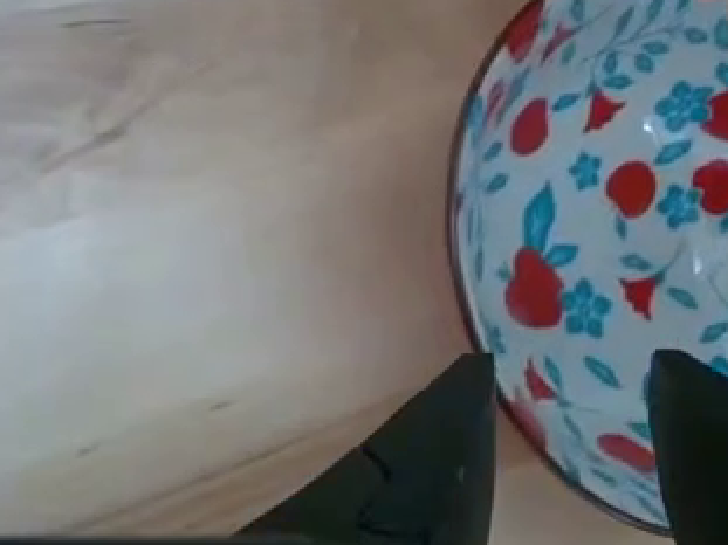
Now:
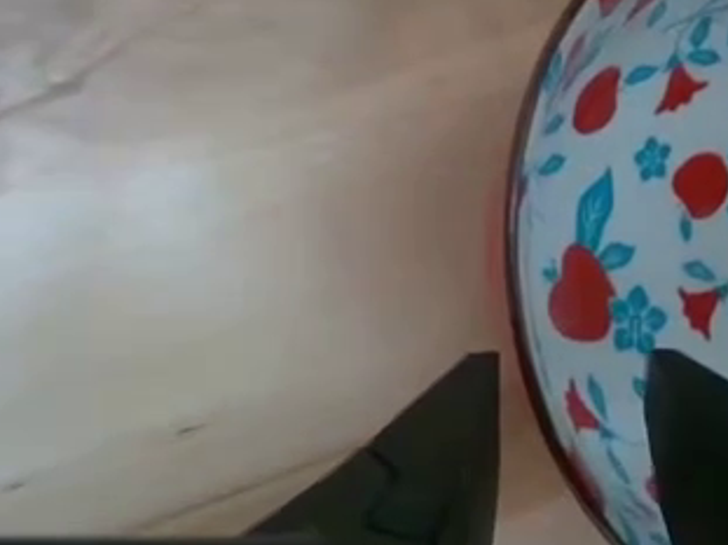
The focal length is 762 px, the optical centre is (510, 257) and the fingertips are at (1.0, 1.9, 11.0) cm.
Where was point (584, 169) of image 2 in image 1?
[526, 184]
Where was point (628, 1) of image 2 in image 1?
[538, 47]
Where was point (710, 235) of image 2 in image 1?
[643, 230]
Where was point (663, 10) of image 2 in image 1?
[573, 49]
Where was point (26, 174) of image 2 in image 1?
[82, 205]
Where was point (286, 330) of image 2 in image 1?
[287, 324]
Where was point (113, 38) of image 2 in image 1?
[145, 95]
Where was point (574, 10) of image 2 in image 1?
[489, 61]
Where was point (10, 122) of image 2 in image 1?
[69, 165]
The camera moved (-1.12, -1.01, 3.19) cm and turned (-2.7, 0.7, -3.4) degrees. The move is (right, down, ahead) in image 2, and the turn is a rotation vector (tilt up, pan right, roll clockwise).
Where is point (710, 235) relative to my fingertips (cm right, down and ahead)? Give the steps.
Match in image 1: (643, 230)
Lens distortion: small
With the camera's turn undone = (643, 230) rotated by (2.7, -0.7, 3.4) degrees = (636, 202)
Parallax in x = 636 - 710 = -74 px
Pixels from centre = 636 - 510 = 126 px
Depth = (focal length * move right - pixels from centre * move ahead) / parallax = (762 * (-1.12) - 126 * 3.19) / (-74) = (-853.44 - 401.94) / (-74) = -1255.38 / (-74) = 17.0 cm
Right of the camera = (x - centre x) * depth / focal length = (710 - 510) * 17.0 / 762 = 4.5 cm
Down from the camera = (y - centre y) * depth / focal length = (235 - 257) * 17.0 / 762 = -0.5 cm
From the fingertips = (right, down, depth) - fingertips = (4.5, -0.5, 17.0) - (1.0, 1.9, 11.0) = (3.5, -2.4, 6.0) cm
Would closing now pinch that exact spot? no
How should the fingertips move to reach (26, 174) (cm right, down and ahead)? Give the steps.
Match in image 1: (82, 205)
Lens distortion: small
With the camera's turn undone = (82, 205) rotated by (2.7, -0.7, 3.4) degrees = (72, 142)
Parallax in x = 72 - 26 = 46 px
Pixels from centre = 72 - 510 = -438 px
Depth = (focal length * move right - pixels from centre * move ahead) / parallax = (762 * (-1.12) - (-438) * 3.19) / 46 = (-853.44 - (-1397.22)) / 46 = 543.78 / 46 = 11.8 cm
Right of the camera = (x - centre x) * depth / focal length = (26 - 510) * 11.8 / 762 = -7.5 cm
Down from the camera = (y - centre y) * depth / focal length = (174 - 257) * 11.8 / 762 = -1.3 cm
From the fingertips = (right, down, depth) - fingertips = (-7.5, -1.3, 11.8) - (1.0, 1.9, 11.0) = (-8.5, -3.2, 0.8) cm
Would closing now pinch that exact spot? no
